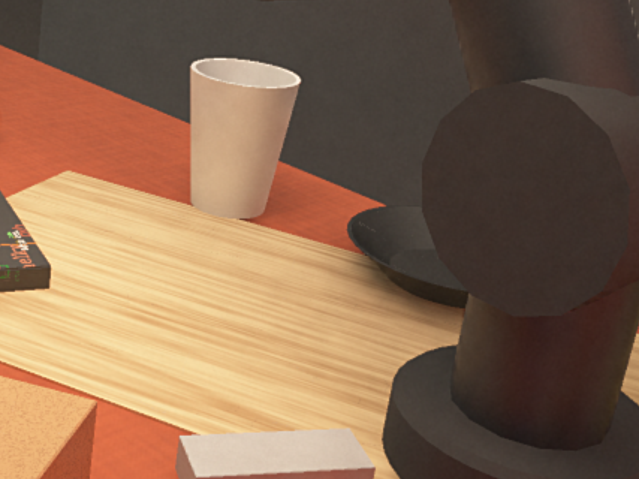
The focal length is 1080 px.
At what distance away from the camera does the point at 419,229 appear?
0.772 metres

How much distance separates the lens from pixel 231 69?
0.789m

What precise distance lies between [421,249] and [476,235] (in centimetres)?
30.9

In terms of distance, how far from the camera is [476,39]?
0.456 m

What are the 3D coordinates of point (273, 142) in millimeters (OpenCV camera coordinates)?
(-32, -67, 753)

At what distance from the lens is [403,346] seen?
0.627m

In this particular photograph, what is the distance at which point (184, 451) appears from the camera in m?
0.464

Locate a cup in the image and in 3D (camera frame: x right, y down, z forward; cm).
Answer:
(237,133), at (-5.6, -7.2, 73.7)

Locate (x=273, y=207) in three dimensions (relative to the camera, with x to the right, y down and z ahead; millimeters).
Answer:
(-35, -24, 809)

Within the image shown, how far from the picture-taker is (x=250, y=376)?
0.565m

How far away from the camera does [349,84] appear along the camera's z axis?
1.244m

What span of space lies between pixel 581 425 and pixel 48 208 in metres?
0.401

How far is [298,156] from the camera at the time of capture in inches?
51.74

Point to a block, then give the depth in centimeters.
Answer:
(273,469), 46.1 centimeters
